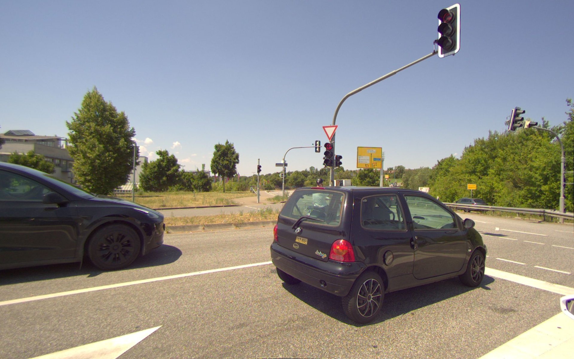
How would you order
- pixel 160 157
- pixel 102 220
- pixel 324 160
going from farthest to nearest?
pixel 160 157
pixel 324 160
pixel 102 220

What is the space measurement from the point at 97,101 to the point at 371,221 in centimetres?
2562

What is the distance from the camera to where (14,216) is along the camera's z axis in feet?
13.1

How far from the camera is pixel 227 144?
151 ft

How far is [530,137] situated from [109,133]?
40503 millimetres

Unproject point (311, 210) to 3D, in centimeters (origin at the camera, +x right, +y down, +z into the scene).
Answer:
(29, 36, 381)

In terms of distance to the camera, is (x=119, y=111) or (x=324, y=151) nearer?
(x=324, y=151)

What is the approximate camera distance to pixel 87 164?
72.5 ft

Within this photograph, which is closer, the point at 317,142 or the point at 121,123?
the point at 121,123

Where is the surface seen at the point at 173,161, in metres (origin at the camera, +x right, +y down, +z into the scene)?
(-16.74, -2.84, 42.47)

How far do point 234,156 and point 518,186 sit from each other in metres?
36.2

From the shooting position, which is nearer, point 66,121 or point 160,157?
point 66,121

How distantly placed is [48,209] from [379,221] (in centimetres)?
460

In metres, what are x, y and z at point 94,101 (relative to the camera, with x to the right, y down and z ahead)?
(-15.07, -5.92, 22.79)

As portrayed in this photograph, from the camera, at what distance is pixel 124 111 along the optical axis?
24.2 metres

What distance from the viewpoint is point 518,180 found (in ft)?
102

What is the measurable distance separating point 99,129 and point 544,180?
3748cm

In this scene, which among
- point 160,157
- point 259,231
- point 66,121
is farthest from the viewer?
point 160,157

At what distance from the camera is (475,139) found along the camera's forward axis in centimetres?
4465

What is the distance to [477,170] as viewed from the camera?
3952cm

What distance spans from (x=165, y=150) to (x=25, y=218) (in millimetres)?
42239

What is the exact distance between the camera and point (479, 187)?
36.2 meters

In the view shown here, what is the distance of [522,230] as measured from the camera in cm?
1116
